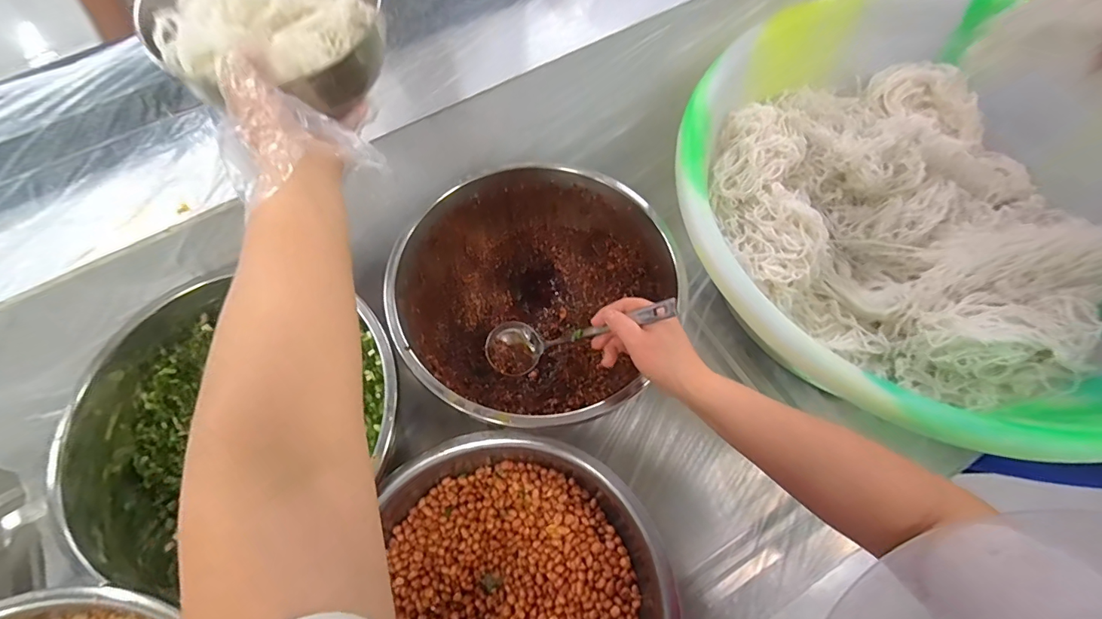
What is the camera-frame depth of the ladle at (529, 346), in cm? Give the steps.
Edge pixels: (485, 343), (677, 315)
Actual span across the view: about 20.2 cm
Span in pixels = sqrt((677 - 485)^2 + (343 - 315)^2) = 194 px
Focal length: about 470 px
Depth = focal length * actual span / span in pixels = 470 * 20.2 / 194 = 48.9 cm
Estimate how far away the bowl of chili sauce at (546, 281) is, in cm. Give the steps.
Edge pixels: (382, 295), (687, 295)
Actual span across the view: about 39.6 cm
Span in pixels = 687 - 382 = 305 px
Depth = focal length * actual span / span in pixels = 470 * 39.6 / 305 = 61.0 cm
